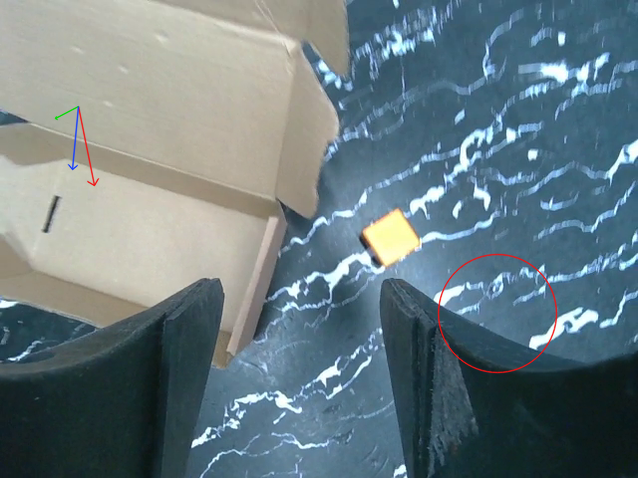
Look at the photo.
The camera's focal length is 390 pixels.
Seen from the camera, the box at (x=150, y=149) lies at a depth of 24.3cm.
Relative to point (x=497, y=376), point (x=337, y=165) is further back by 22.3cm.
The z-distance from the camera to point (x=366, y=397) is 28.1cm.
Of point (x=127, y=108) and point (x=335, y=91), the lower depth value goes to point (x=127, y=108).
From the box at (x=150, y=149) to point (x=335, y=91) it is 14.1cm.
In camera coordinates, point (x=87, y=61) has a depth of 21.5cm.
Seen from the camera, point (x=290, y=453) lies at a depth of 28.2cm.
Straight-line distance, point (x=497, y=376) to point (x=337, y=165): 23.8cm.
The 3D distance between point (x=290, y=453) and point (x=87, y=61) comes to 28.3cm.
